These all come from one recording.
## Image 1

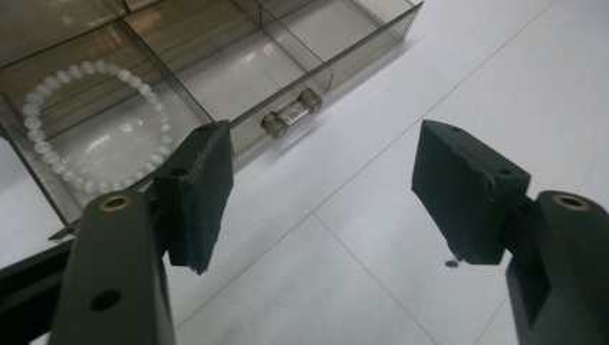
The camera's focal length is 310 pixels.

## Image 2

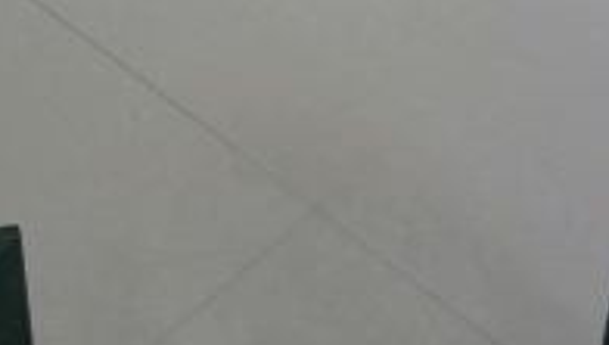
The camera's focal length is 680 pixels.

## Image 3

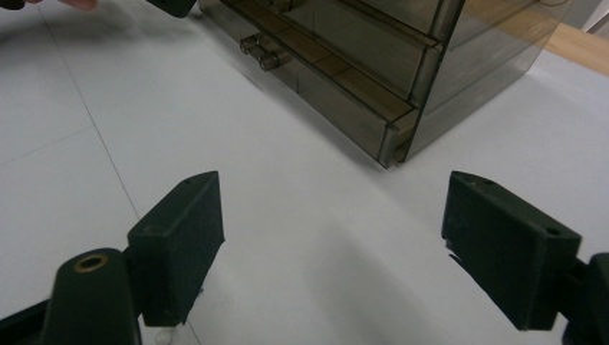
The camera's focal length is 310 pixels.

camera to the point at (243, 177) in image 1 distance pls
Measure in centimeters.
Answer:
Close to 16.2 centimeters.
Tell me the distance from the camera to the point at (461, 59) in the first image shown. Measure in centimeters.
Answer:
21.6 centimeters.
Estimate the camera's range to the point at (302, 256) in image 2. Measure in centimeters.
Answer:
Roughly 17.0 centimeters.
